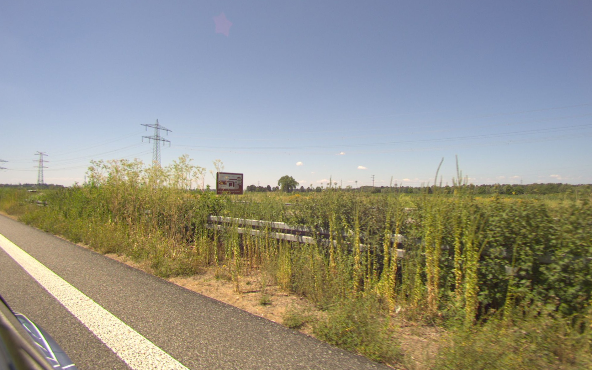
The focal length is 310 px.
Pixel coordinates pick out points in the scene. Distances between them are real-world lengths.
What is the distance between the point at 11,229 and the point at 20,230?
915mm

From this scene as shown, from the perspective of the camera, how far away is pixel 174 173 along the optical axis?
687cm

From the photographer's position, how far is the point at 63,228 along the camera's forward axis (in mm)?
9792

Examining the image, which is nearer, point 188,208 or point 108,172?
point 188,208

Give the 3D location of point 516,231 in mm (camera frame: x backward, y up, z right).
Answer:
(-3312, -469, 2305)

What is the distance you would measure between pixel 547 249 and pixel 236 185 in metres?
39.9

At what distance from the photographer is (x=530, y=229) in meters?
3.20

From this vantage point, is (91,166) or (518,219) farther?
(91,166)

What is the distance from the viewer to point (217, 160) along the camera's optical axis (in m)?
7.52

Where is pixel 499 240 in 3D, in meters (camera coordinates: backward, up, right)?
(-3.26, -0.56, 2.09)

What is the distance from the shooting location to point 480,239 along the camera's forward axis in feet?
11.1

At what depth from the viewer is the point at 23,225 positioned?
12.8 m

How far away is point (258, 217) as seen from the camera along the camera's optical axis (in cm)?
626

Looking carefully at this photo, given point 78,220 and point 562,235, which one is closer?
point 562,235

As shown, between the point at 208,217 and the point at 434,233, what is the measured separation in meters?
4.84

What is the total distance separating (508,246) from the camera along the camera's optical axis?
132 inches

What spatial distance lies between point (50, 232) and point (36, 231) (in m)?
1.56

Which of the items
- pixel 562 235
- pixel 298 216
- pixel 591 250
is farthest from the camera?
pixel 298 216

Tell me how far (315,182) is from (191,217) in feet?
10.8

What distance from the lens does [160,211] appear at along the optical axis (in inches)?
320

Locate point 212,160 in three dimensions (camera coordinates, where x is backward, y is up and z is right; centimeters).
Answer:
(-751, 58, -201)

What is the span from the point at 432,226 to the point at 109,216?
28.8ft

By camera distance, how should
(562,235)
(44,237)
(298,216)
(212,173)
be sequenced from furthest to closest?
1. (44,237)
2. (212,173)
3. (298,216)
4. (562,235)
